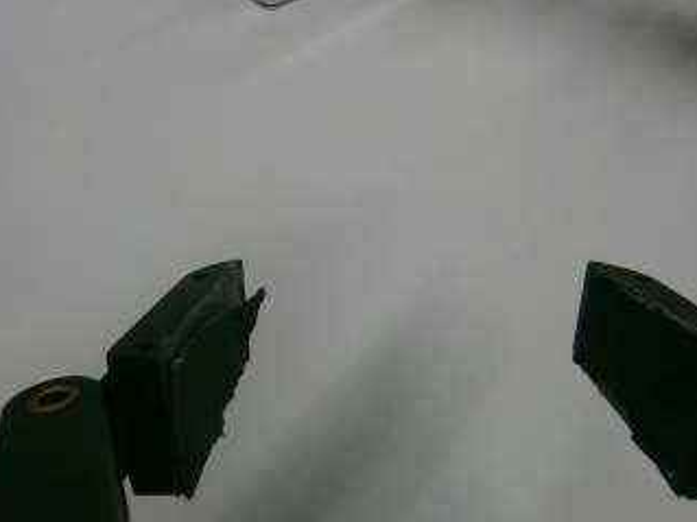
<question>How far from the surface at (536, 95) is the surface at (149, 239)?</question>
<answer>I get 236 millimeters.</answer>
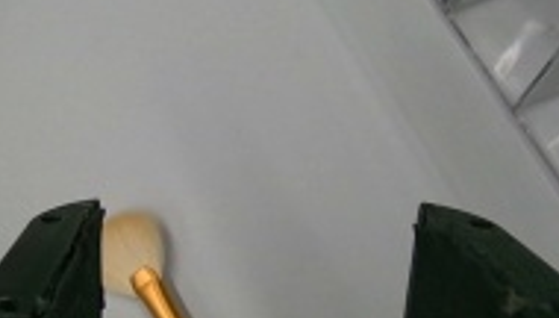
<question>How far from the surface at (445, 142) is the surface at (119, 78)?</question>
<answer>I get 112 millimeters.</answer>
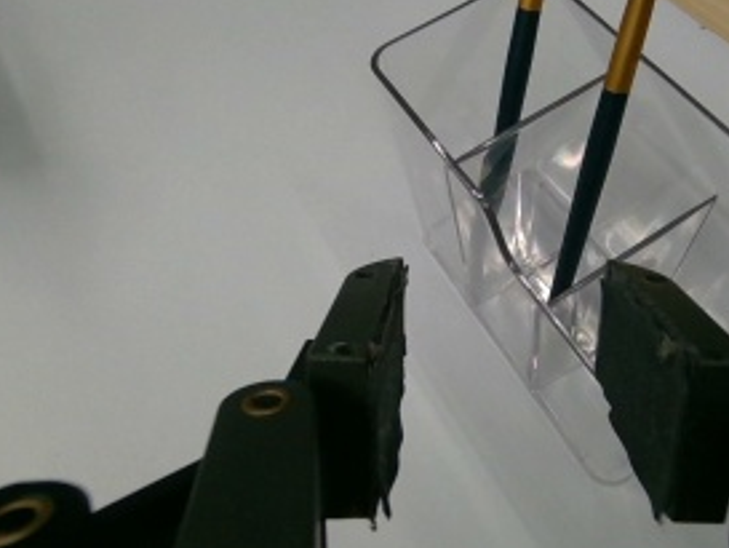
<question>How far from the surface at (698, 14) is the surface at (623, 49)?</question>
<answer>I get 228 millimeters.</answer>
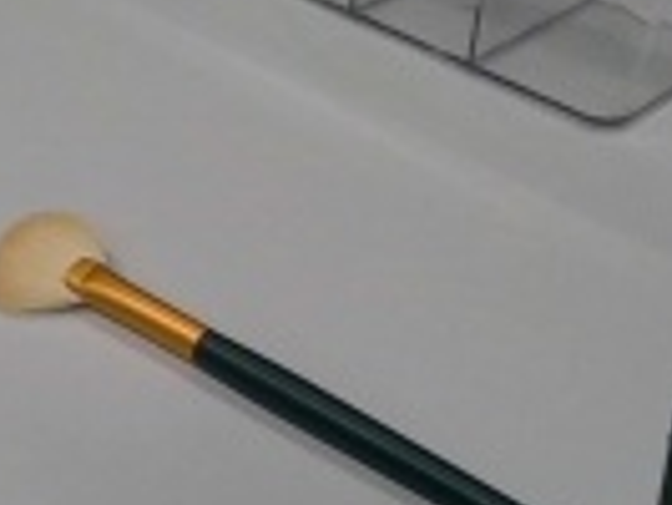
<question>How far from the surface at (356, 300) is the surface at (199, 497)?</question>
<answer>I get 61 millimeters.</answer>
